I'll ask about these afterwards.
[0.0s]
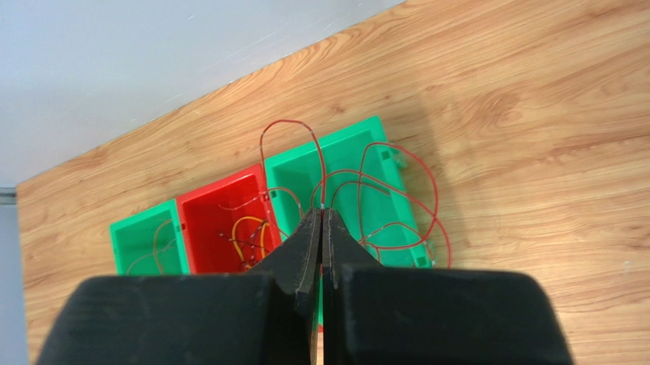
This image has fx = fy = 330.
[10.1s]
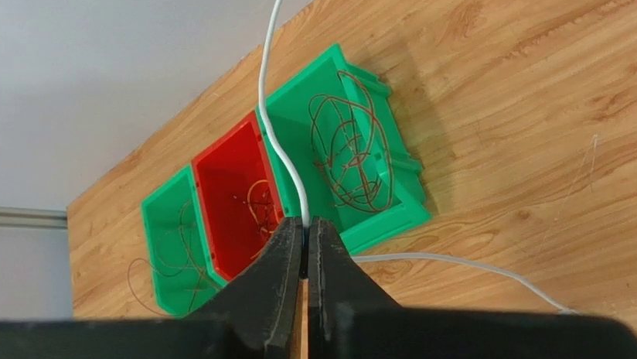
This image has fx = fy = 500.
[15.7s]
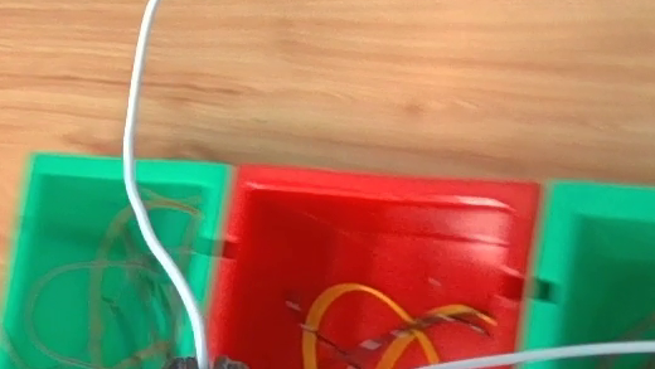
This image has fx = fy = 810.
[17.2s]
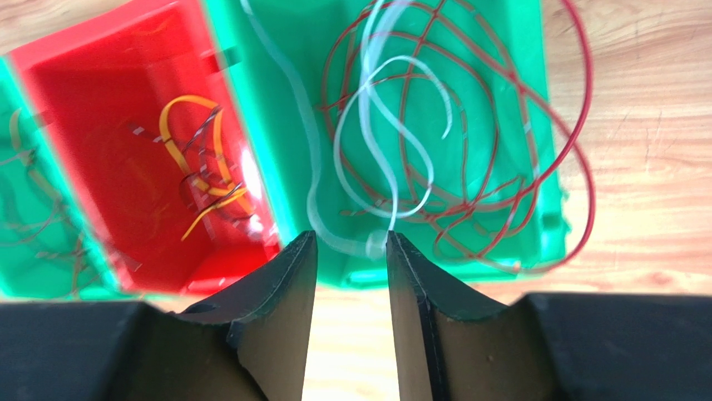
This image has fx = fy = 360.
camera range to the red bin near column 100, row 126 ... 21.0 cm
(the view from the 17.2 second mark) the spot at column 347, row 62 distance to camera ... 21.1 cm
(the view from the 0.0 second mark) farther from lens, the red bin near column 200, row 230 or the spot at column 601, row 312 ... The red bin near column 200, row 230
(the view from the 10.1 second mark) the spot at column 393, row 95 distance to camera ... 51.7 cm
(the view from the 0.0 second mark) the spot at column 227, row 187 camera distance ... 34.4 cm
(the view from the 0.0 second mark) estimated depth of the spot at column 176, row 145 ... 47.7 cm
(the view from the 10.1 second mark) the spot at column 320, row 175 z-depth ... 54.9 cm
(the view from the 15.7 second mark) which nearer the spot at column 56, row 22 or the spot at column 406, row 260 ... The spot at column 406, row 260
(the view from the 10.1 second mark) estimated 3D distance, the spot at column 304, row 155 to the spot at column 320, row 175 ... 2.8 cm
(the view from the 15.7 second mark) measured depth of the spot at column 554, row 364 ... 25.9 cm
